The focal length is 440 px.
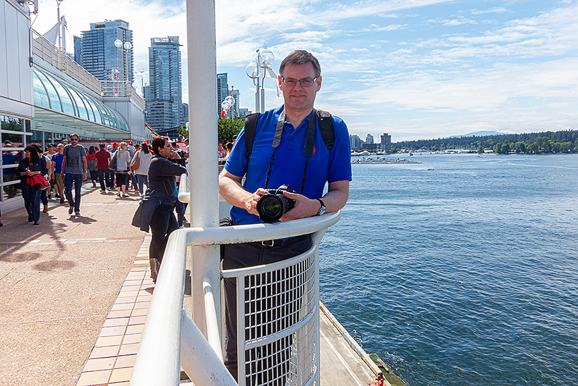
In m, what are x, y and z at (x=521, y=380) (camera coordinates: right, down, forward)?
(9.81, 7.91, 18.55)

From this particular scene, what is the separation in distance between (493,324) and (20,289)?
73.5 ft

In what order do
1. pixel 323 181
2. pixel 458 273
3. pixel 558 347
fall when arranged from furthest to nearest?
pixel 458 273 → pixel 558 347 → pixel 323 181

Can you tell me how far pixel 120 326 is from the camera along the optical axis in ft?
13.2

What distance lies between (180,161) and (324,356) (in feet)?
20.5

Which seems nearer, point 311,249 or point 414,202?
point 311,249

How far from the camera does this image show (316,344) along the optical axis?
219cm

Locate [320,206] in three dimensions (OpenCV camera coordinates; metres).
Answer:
(0.15, 0.06, 2.12)

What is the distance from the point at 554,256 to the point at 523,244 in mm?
3419

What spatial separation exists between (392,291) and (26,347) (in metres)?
23.2

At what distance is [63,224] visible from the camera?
9438mm

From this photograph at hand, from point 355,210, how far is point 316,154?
50.8m

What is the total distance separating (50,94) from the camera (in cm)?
1460

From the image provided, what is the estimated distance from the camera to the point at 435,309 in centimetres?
2317

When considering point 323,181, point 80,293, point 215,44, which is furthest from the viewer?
point 80,293

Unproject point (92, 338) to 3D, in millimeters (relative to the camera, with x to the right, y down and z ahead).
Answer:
(-1697, 1254, 3785)

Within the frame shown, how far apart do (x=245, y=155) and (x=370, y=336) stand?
1987 cm

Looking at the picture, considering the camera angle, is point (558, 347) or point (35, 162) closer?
point (35, 162)

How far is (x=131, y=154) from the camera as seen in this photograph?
1560 centimetres

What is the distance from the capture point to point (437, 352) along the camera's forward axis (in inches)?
781

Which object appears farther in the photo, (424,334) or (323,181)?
(424,334)

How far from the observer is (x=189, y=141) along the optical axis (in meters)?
2.05

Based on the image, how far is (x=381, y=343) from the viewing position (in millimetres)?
20219
